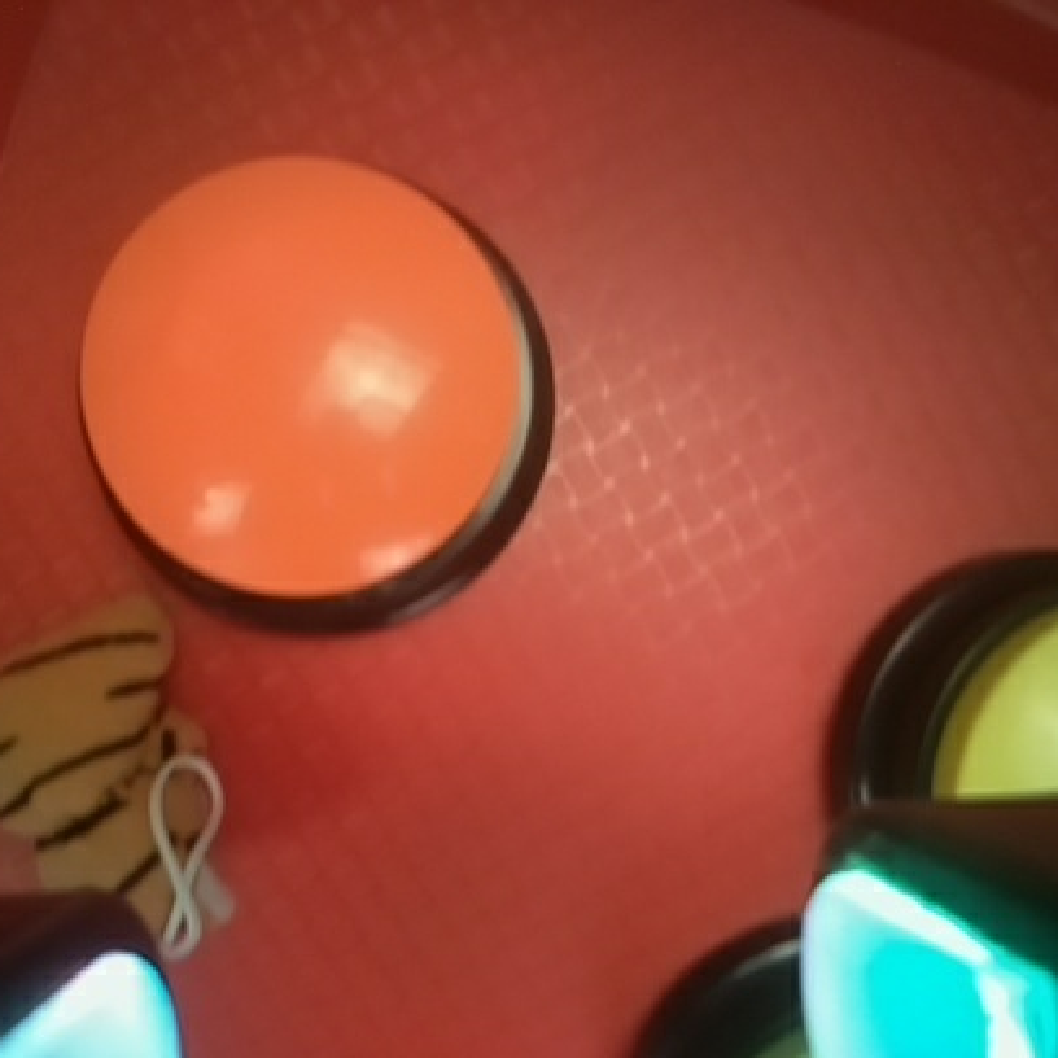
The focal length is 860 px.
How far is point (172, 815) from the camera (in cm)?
14.6
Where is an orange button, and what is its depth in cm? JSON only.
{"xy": [315, 416], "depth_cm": 13.6}
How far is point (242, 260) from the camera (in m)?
0.13
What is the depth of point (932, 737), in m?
0.15
